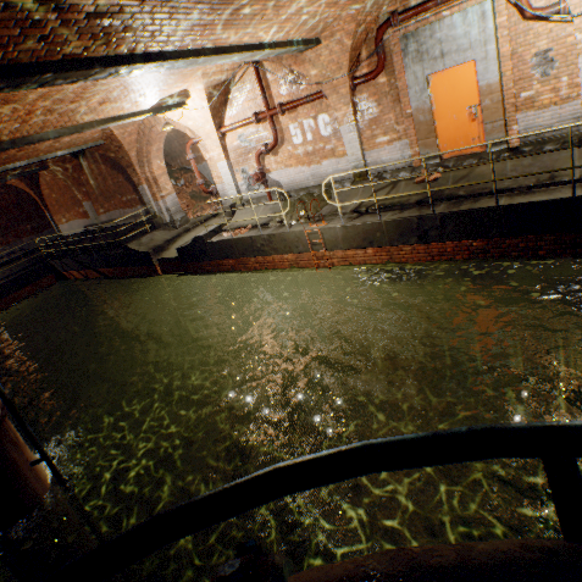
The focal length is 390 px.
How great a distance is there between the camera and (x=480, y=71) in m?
8.96

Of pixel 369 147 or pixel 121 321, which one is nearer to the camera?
pixel 369 147

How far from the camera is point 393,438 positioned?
1.28 m

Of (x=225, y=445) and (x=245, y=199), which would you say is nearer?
(x=225, y=445)

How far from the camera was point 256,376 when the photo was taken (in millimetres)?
13834

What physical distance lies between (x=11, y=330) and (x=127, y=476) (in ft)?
39.0

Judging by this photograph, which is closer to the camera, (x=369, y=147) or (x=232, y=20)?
(x=232, y=20)

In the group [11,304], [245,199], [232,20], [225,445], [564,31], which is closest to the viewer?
[232,20]

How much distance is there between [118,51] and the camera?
4798 mm

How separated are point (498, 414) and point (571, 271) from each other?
3.68 m

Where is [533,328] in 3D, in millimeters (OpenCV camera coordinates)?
(5444, 821, 9267)

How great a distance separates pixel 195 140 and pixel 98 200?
27.3 ft

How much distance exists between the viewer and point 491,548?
1.12 metres

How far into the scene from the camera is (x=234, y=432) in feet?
40.6

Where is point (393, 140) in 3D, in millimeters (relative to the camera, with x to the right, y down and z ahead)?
(2796, -4167, 10765)

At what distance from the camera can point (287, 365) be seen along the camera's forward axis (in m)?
13.6

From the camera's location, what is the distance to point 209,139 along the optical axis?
44.0 ft

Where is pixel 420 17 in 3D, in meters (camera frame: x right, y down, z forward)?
(2.97, -6.34, 8.90)

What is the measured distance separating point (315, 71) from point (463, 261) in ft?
20.4

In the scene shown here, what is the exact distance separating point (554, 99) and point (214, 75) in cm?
851

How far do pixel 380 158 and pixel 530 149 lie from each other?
11.8 ft

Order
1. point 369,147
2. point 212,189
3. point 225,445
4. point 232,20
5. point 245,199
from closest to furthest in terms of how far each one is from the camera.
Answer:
point 232,20 < point 369,147 < point 225,445 < point 245,199 < point 212,189

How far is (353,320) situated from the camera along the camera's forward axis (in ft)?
38.6
